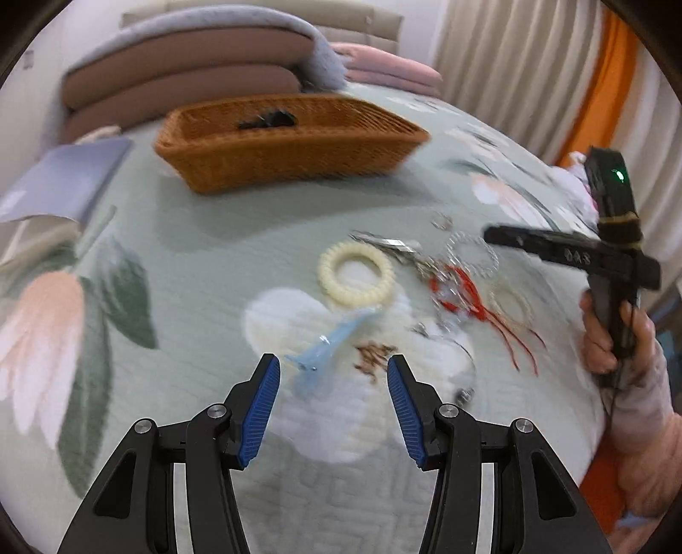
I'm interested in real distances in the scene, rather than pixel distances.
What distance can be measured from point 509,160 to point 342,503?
2.612 feet

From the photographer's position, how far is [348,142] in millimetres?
215

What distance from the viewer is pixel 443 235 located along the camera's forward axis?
23.4cm

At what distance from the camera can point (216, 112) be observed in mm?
262

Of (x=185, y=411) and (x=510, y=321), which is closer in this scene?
(x=185, y=411)

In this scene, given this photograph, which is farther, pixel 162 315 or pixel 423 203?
pixel 423 203

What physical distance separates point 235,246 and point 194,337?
0.078 m

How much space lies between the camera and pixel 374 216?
231mm

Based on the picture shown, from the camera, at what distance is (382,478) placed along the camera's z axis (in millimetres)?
107

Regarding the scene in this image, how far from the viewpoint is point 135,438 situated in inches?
2.09

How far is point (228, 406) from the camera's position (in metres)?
0.077

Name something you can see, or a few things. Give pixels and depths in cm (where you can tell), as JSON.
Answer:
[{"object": "small brown trinket", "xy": [373, 356], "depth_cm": 14.8}, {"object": "red cord charm", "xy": [460, 294]}, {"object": "cream spiral hair tie", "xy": [354, 273]}, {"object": "silver clip", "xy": [392, 245], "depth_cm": 20.5}, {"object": "pale blue hair clip", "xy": [328, 341], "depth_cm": 15.0}]

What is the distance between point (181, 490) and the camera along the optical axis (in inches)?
3.31

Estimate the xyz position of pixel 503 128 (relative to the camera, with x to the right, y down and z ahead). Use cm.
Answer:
(117.8, -115.1, 130.1)

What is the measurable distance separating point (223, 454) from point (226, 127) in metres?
0.363

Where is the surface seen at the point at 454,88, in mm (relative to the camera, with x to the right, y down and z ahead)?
(942, -1625, 1468)

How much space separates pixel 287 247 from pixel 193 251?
72mm

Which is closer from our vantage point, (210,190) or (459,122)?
(210,190)
